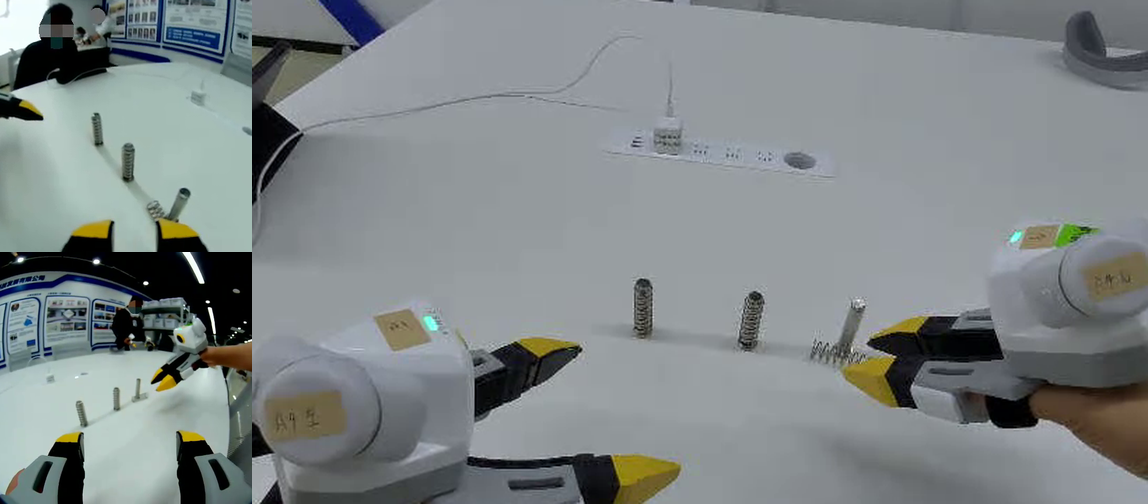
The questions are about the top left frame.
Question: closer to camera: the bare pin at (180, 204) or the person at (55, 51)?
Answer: the bare pin

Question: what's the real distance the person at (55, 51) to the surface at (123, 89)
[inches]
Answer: 26.2 in

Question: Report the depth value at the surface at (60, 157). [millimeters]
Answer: 253 mm

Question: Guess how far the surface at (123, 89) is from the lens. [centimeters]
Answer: 51.5 cm

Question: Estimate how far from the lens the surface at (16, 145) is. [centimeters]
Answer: 27.9 cm

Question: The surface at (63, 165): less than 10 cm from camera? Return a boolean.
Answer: false

